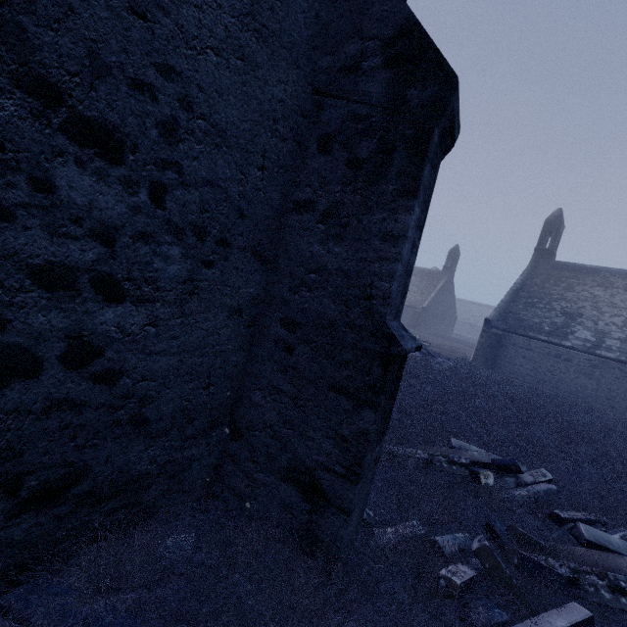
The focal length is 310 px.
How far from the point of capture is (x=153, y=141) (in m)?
1.85

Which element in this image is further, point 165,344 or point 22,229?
point 165,344

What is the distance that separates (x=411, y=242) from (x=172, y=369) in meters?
2.08

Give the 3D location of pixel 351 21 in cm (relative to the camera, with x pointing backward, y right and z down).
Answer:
(-241, 29, -225)

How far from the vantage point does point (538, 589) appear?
2.78 metres

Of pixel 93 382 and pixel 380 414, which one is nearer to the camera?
pixel 93 382

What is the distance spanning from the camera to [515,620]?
2.57 meters

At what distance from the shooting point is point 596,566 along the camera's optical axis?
3.17m

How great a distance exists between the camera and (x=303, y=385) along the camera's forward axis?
102 inches

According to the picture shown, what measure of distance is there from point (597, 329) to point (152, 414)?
2456 centimetres

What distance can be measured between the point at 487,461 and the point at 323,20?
5.74 metres

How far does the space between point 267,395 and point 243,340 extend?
523 mm

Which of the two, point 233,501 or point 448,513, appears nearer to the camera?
point 233,501

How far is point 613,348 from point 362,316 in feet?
73.8

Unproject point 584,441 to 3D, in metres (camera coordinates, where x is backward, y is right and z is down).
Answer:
(-8.16, 7.05, 3.33)

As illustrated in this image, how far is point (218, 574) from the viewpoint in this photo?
7.57 ft

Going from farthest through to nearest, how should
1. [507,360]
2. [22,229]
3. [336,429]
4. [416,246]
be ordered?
[507,360] > [416,246] > [336,429] > [22,229]

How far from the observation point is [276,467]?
2.68 m

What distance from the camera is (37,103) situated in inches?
58.3

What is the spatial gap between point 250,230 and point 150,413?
1.56 m

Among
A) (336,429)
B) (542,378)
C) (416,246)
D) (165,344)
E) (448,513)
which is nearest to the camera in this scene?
(165,344)

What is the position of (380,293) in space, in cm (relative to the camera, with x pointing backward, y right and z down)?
(-233, 50, -15)

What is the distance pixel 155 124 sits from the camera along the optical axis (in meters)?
1.84
